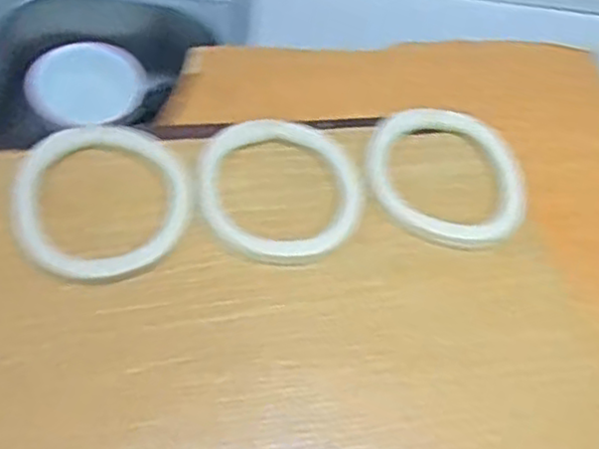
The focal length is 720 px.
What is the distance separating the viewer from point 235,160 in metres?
0.82

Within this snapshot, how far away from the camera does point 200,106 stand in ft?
2.80

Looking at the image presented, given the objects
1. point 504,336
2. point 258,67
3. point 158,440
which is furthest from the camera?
point 258,67

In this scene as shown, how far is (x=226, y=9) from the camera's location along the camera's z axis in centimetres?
99.2

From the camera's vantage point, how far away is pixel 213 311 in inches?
28.18

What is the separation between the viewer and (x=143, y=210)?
74.2cm

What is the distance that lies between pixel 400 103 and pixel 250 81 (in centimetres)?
19.7

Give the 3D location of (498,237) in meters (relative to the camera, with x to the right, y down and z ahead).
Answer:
(0.229, 0.014, 0.838)

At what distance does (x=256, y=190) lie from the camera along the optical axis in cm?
80.2

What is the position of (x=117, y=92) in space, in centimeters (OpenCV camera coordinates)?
(-25.9, -18.8, 100.7)

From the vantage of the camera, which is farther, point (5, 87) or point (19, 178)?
point (5, 87)

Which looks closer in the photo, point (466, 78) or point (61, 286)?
point (61, 286)

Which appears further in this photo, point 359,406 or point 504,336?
point 504,336

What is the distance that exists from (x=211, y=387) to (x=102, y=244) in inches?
6.97

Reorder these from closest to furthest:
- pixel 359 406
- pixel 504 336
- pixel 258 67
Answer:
pixel 359 406 → pixel 504 336 → pixel 258 67

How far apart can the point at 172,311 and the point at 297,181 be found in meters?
0.22

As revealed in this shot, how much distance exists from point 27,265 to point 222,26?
18.21 inches

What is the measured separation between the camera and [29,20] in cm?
94.8

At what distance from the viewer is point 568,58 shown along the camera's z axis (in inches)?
39.61

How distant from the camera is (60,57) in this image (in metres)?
0.98

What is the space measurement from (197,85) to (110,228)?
25.0cm

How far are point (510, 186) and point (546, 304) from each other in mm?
142

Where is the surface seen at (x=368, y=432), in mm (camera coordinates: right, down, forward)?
(64, 194, 686)
